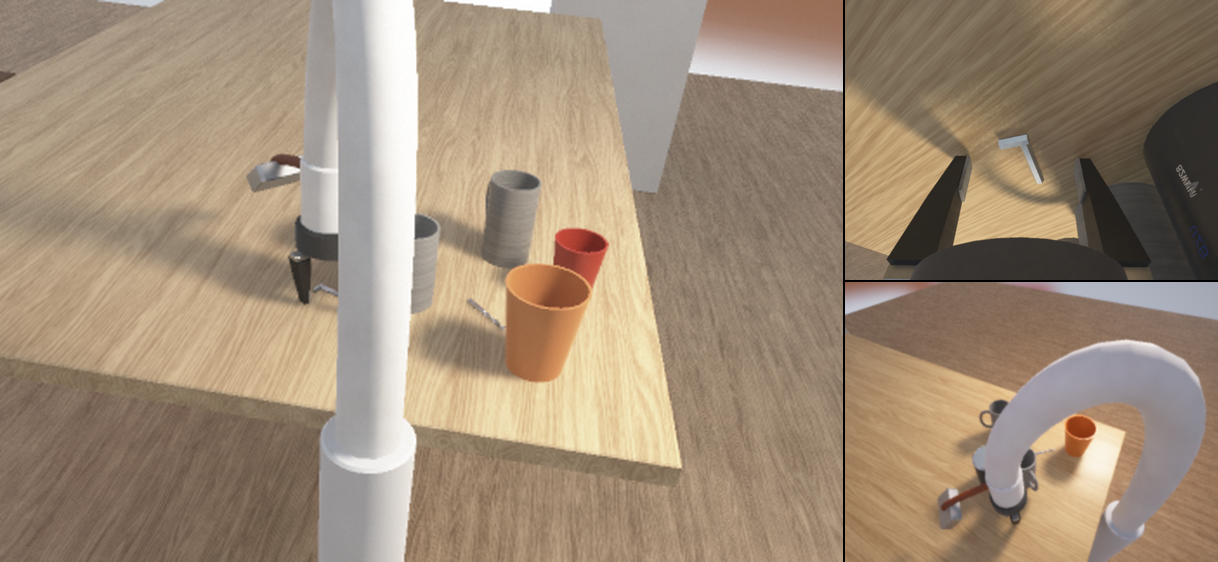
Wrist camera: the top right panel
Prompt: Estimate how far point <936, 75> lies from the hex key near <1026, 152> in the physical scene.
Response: 6.1cm.

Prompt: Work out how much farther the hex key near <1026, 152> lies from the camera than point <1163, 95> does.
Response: 2.0cm.

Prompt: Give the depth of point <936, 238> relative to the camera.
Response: 10.3cm.

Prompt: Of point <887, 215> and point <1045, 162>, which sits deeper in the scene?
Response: Point <887, 215>.

